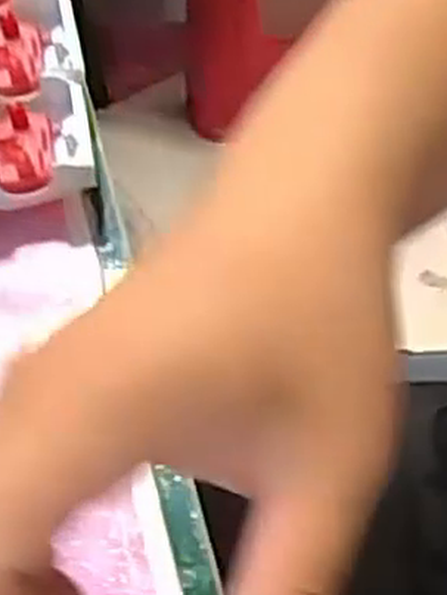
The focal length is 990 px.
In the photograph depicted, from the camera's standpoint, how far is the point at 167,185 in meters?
1.37

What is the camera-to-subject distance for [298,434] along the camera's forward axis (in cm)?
21.0

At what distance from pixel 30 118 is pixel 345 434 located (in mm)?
288

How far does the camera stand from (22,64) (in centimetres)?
47.3

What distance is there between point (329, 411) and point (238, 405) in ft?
0.07

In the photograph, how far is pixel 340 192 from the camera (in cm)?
24.0

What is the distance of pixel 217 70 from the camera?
137.9 centimetres

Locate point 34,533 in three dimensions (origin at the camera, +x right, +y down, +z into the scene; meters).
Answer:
(-0.036, 0.045, 0.188)

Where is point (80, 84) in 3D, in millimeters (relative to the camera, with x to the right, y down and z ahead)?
(-62, -91, 459)

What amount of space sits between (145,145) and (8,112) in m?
0.92

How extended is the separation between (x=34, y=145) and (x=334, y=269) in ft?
0.83

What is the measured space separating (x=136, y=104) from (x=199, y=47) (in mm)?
111

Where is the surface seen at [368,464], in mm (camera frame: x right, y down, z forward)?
(32, 37, 217)

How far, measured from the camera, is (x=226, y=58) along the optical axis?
1.35 metres

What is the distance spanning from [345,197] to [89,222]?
228 millimetres

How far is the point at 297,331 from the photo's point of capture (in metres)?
0.21

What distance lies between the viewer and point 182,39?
1394 millimetres

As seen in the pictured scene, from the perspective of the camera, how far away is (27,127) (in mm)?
455
